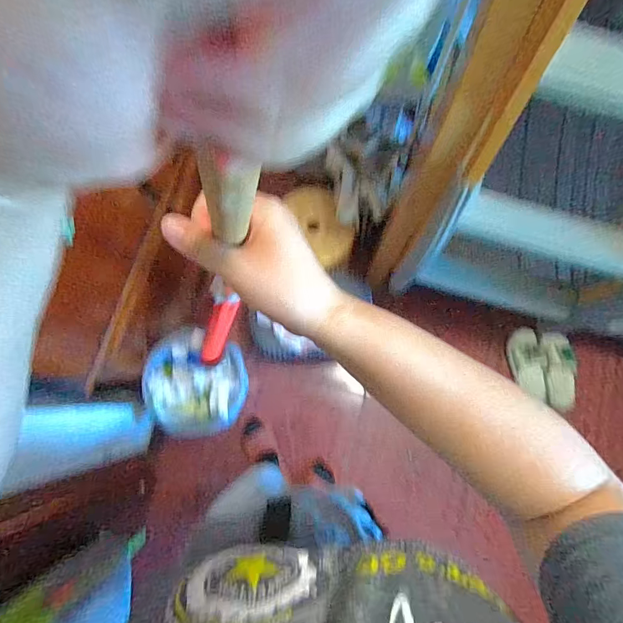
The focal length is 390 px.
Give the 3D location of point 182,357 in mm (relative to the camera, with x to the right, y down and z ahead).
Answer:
(-335, 119, 1013)

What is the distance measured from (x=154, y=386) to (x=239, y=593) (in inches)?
33.50

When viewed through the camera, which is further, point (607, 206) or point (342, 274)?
point (342, 274)

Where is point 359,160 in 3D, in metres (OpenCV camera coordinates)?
(0.121, -0.380, 0.985)

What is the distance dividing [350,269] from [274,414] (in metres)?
0.53

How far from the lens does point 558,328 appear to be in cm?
124.2

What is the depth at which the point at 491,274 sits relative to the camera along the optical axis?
116.1 cm

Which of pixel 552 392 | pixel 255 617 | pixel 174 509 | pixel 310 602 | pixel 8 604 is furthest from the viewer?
pixel 552 392

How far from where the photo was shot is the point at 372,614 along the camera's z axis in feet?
0.72

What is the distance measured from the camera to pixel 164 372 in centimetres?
101.4

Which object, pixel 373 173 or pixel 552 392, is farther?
pixel 552 392

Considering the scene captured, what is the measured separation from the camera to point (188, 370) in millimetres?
1008

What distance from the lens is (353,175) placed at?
998 mm

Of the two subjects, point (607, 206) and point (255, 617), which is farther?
point (607, 206)

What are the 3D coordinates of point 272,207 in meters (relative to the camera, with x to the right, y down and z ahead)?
(-0.024, -0.064, 0.240)

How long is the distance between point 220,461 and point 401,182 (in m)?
0.96

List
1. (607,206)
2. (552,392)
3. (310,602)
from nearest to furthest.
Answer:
(310,602) → (607,206) → (552,392)

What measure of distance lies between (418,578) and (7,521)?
73.4cm

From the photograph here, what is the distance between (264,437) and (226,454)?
0.416ft

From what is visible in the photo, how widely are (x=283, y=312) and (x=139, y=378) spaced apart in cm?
89.6

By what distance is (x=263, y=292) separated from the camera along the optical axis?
0.22 meters

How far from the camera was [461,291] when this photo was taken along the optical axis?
3.977 ft

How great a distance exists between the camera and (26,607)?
0.59 meters
